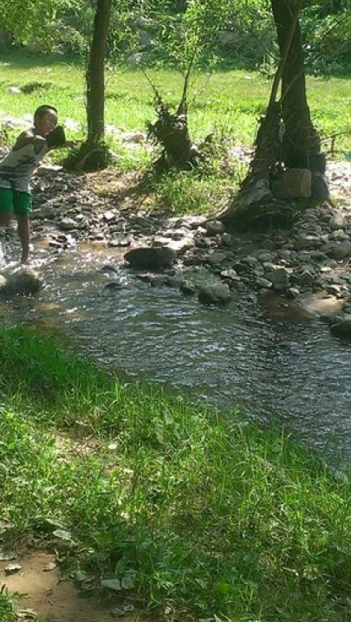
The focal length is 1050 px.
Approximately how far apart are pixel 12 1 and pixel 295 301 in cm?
744

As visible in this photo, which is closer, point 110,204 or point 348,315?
point 348,315

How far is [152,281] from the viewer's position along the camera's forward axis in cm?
1050

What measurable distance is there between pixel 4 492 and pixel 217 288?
16.7ft

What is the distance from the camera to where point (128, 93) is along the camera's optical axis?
20526 mm

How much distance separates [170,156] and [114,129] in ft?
10.9

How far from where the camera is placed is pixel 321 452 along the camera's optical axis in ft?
22.1

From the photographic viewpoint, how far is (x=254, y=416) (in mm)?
7427

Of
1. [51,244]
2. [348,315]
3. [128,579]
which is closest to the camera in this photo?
[128,579]

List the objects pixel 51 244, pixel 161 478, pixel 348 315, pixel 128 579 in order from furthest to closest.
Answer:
pixel 51 244
pixel 348 315
pixel 161 478
pixel 128 579

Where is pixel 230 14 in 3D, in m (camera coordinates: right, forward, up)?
(0.73, 13.49, 3.91)

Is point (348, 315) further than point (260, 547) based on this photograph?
Yes

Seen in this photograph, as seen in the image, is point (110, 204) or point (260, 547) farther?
point (110, 204)

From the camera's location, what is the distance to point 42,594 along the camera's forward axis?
459 centimetres

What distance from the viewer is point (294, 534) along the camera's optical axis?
16.9 feet

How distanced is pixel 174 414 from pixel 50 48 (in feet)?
50.5

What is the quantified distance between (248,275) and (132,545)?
6.06m

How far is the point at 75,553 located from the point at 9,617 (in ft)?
2.14

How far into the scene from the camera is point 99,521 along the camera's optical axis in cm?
508

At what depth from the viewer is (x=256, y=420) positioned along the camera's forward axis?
7.31m

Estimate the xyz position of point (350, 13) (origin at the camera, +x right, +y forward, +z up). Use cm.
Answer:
(207, 1208, 350)

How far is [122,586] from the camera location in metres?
4.65

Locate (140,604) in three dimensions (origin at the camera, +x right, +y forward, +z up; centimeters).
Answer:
(-15, 461, -121)
